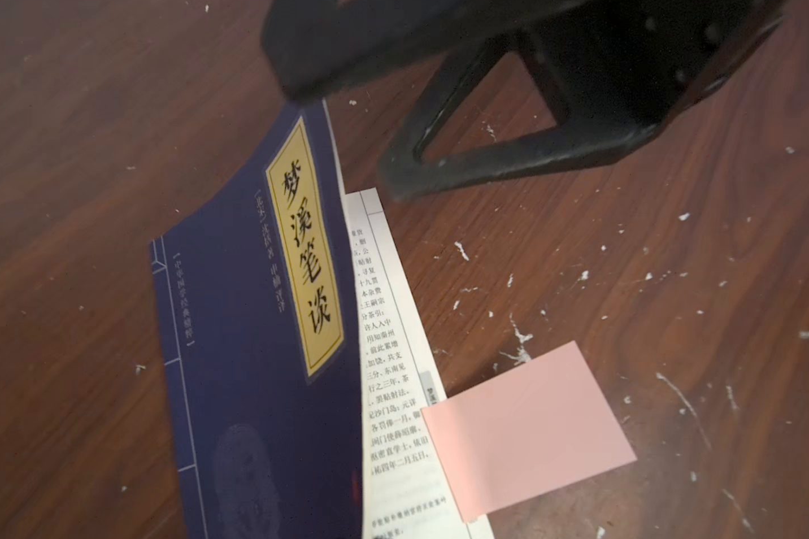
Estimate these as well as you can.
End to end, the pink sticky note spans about 8.9 centimeters.
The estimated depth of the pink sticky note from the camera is 18.5 centimeters.
